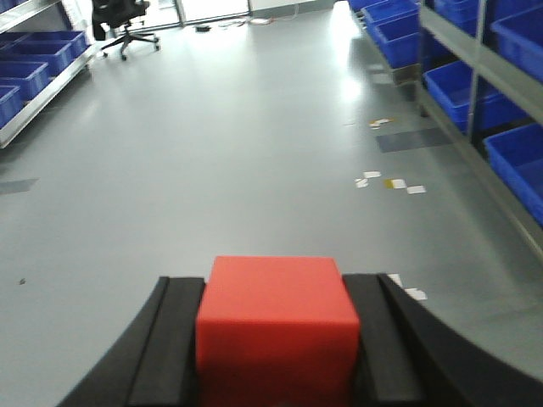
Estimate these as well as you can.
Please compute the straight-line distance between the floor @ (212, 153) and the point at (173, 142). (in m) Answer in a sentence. A straight line from the floor @ (212, 153) to the point at (173, 142) would be 0.31 m long.
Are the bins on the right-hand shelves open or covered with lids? The bins on the right-hand shelves are open at the top.
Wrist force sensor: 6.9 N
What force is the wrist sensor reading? The wrist force sensor reads 6.9 N.
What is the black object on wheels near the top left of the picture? An office chair
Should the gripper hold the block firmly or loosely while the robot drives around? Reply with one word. Firmly
